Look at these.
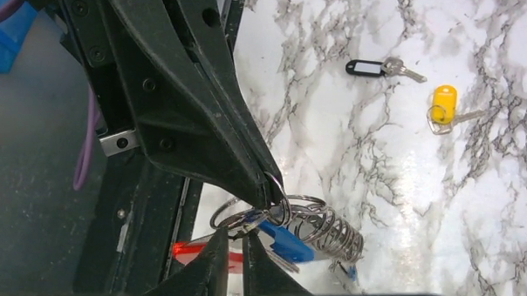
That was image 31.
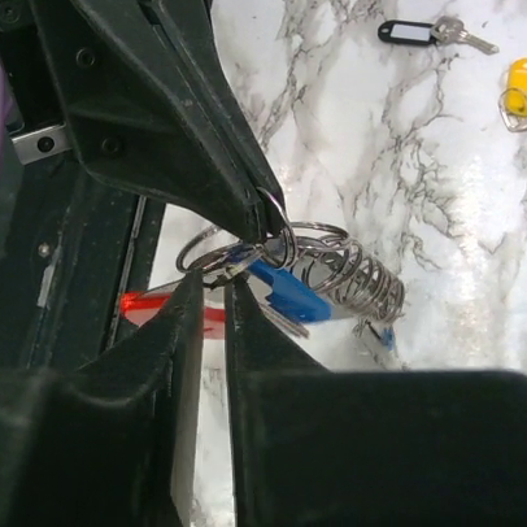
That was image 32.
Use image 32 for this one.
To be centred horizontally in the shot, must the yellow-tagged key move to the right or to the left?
left
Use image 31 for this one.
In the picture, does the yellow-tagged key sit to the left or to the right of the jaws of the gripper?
right
